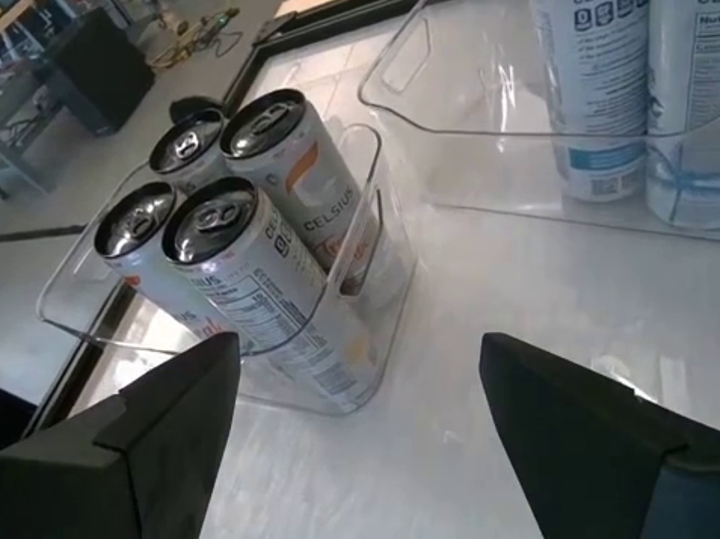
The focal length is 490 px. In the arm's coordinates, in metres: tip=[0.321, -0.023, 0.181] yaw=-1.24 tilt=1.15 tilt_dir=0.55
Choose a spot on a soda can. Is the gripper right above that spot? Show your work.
Soda can: at (278, 145)
Where the gripper would land: below the image
Gap right in the image ≈ -0.049 m
Gap up in the image ≈ 0.151 m
Image right, in the arm's axes = (cos(yaw), sin(yaw)) = (cos(-1.24), sin(-1.24)) = (0.325, -0.946)
Image up, in the arm's axes = (-sin(yaw), cos(yaw)) = (0.946, 0.325)
Move = gap right × image right + gap up × image up = -0.049 × (0.325, -0.946) + 0.151 × (0.946, 0.325) = (0.127, 0.095) m
Target = tip + move = (0.321, -0.023) + (0.127, 0.095) = (0.448, 0.072) m
Distance to move = √(0.127² + 0.095²) = 0.159 m
Lined up (within 0.02 m)? 0.159 ≥ 0.02, so no
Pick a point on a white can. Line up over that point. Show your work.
White can: at (593, 26)
Where the gripper would land: below the image
Gap right in the image ≈ 0.107 m
Gap up in the image ≈ 0.178 m
Image right, in the arm's axes = (cos(yaw), sin(yaw)) = (cos(-1.24), sin(-1.24)) = (0.325, -0.946)
Image up, in the arm's axes = (-sin(yaw), cos(yaw)) = (0.946, 0.325)
Move = gap right × image right + gap up × image up = 0.107 × (0.325, -0.946) + 0.178 × (0.946, 0.325) = (0.203, -0.043) m
Target = tip + move = (0.321, -0.023) + (0.203, -0.043) = (0.524, -0.066) m
Distance to move = √(0.203² + (-0.043)²) = 0.208 m
Lined up already (within 0.02 m)? 0.208 ≥ 0.02, so no
